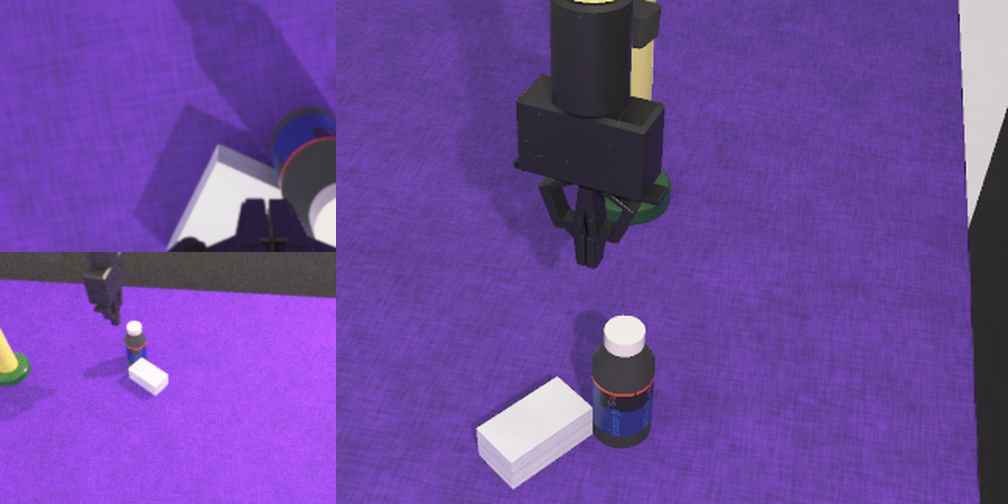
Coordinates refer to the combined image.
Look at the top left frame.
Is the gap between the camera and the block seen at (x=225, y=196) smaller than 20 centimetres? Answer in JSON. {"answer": false}
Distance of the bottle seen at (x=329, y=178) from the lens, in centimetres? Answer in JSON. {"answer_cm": 20.4}
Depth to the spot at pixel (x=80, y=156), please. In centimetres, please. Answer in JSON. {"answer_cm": 31.4}
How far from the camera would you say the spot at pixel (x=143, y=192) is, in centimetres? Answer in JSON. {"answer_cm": 31.6}
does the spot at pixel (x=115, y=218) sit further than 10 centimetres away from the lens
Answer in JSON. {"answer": true}
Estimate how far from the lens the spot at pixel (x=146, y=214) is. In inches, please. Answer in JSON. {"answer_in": 12.6}
